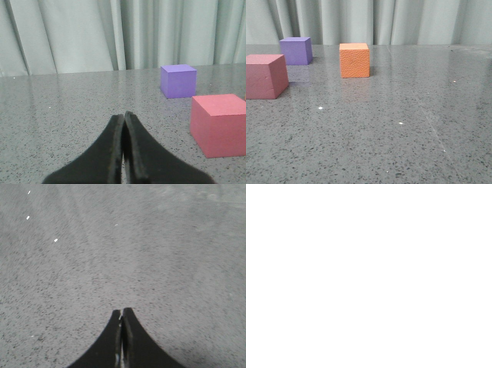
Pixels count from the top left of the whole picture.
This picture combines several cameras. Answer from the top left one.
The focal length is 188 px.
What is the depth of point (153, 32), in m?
0.650
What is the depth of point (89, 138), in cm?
28.4
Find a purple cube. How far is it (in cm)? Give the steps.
Pixel: (179, 80)
Edges: (160, 81), (196, 81)
Apparent size = 196 - 160 = 36 px
Actual size ≈ 8.1 cm
Distance = focal length · actual size / apparent size = 188 · 8.1 / 36 = 42.3 cm
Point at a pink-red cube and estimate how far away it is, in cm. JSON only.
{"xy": [221, 124], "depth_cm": 21.7}
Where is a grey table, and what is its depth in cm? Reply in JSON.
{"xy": [58, 107], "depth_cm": 39.6}
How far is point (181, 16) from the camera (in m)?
0.642
